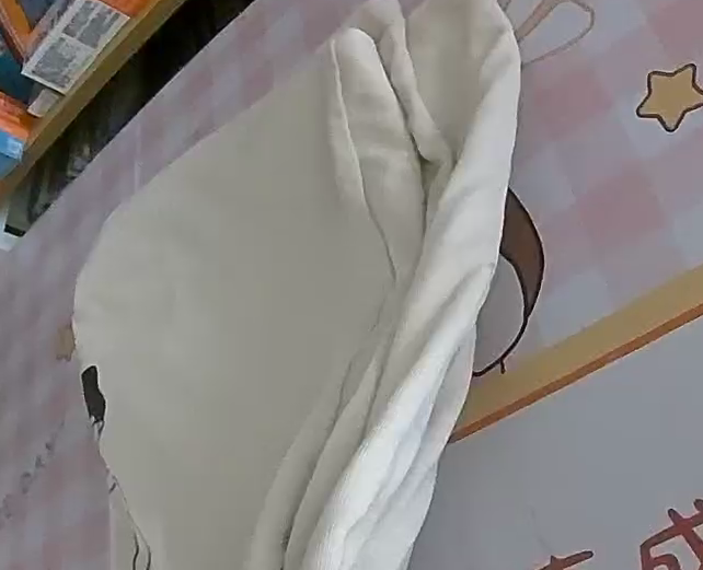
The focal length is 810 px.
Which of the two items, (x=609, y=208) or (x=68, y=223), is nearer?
(x=609, y=208)

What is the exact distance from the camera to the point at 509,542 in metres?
0.229

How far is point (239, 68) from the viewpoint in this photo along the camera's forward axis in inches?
18.66

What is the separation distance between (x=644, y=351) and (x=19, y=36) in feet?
1.779

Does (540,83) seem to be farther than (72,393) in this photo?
No

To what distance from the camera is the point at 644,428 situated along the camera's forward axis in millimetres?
215

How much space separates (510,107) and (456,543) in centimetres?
13.9

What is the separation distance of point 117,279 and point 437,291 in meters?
0.263

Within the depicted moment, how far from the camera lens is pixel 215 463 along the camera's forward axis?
0.282 meters

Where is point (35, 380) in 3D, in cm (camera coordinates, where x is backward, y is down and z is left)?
(-53.3, 6.2, 21.8)

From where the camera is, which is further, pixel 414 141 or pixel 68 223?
pixel 68 223

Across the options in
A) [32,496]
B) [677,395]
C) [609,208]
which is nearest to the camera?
[677,395]

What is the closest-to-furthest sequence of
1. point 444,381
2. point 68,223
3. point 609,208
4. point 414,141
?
point 444,381 → point 609,208 → point 414,141 → point 68,223

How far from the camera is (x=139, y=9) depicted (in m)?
0.531

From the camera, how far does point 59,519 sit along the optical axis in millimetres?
438

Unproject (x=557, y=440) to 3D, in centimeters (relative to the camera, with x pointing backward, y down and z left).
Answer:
(-23.3, 4.4, -6.2)

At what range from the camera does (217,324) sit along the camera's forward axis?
337mm

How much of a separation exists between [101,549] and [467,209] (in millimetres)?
296

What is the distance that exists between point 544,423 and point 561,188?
81mm

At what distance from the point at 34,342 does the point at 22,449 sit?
0.280 ft

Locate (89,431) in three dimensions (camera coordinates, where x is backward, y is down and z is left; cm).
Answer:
(-44.8, 8.3, 15.1)

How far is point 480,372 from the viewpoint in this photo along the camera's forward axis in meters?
0.265

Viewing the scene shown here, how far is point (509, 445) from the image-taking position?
244 mm
